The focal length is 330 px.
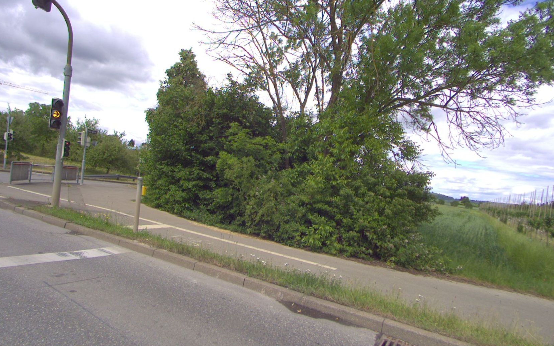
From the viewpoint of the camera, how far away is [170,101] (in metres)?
14.7

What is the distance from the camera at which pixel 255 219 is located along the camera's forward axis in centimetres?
1108

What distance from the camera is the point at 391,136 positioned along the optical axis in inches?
448

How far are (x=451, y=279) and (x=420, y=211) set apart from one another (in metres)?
2.20

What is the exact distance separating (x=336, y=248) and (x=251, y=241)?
2.57m

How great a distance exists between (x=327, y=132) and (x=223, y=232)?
4.92m

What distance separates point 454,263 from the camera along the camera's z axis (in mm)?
10191

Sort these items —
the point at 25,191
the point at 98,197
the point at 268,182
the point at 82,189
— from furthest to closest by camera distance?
the point at 82,189 → the point at 98,197 → the point at 25,191 → the point at 268,182

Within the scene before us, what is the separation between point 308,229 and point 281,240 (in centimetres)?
95

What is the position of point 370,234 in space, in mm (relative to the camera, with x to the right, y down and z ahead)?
(2738, 1744, 9793)

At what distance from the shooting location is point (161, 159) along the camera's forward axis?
1444 cm

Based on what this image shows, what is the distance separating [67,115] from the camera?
957cm

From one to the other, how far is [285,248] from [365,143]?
511cm

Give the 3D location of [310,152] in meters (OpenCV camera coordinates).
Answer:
(1.23, -0.74, 12.38)

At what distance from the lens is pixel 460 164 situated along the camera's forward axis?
957 centimetres

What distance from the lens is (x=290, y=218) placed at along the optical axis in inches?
421

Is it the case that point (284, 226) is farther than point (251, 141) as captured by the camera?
No

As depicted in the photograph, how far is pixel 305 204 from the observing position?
1121 centimetres

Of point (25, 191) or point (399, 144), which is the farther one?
point (25, 191)

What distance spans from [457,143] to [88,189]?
720 inches

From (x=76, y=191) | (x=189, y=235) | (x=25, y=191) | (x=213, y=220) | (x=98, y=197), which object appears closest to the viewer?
(x=189, y=235)

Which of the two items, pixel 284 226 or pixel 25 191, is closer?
pixel 284 226

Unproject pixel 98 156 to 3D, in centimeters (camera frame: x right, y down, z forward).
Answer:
(-2446, -211, 4429)
